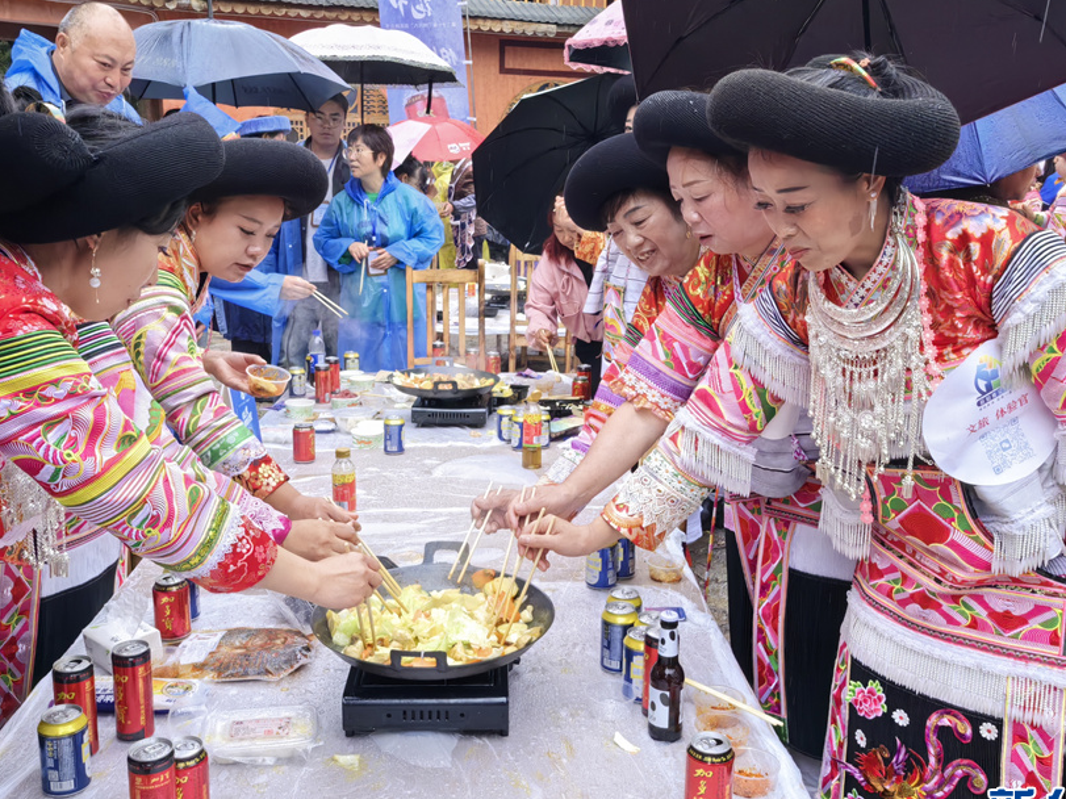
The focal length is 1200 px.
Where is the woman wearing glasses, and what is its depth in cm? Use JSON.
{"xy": [379, 251], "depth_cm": 481.5}
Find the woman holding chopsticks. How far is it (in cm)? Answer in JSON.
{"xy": [184, 289], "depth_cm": 221.0}
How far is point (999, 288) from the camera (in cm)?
161.1
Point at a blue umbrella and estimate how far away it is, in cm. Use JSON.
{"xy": [1044, 121], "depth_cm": 289.7}
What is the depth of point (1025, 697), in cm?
165.9
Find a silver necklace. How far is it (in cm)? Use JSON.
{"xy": [868, 365], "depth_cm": 170.5}
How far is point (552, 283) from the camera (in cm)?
469.0
